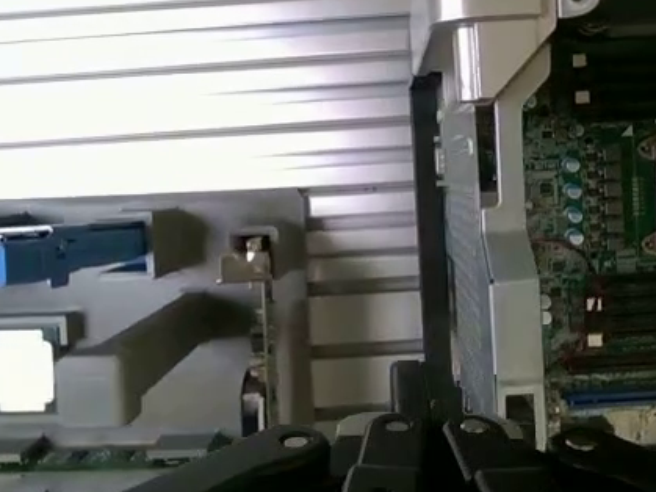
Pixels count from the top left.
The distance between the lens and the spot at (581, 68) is 13.1 inches.
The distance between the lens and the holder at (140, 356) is 10.5 inches.
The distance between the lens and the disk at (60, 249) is 10.2 inches.
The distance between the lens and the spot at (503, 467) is 3.7 inches.
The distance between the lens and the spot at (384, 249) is 14.9 inches.
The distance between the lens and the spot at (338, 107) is 14.6 inches.
